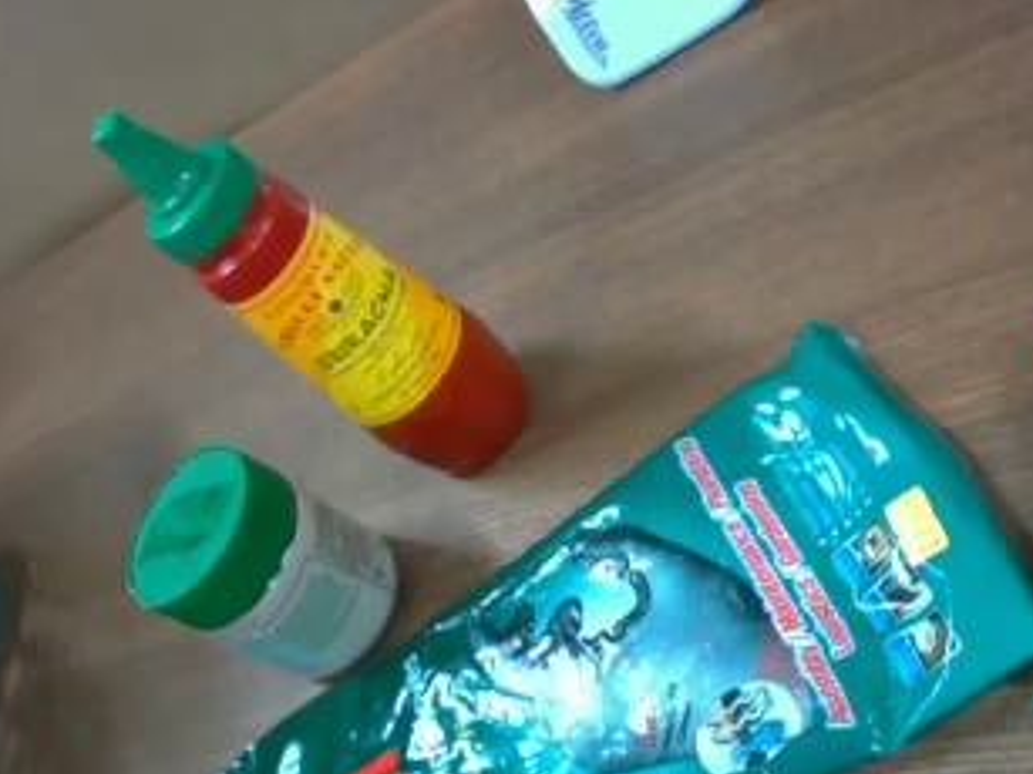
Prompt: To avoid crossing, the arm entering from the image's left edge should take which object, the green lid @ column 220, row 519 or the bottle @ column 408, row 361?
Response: The green lid

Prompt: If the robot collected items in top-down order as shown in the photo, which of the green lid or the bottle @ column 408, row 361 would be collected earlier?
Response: The bottle

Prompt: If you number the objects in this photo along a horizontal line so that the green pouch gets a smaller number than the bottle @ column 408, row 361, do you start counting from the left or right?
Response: Right

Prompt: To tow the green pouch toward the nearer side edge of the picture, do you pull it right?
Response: Yes

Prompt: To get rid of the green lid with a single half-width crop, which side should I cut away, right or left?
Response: Left

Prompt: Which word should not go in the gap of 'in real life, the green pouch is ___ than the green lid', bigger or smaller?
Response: Smaller

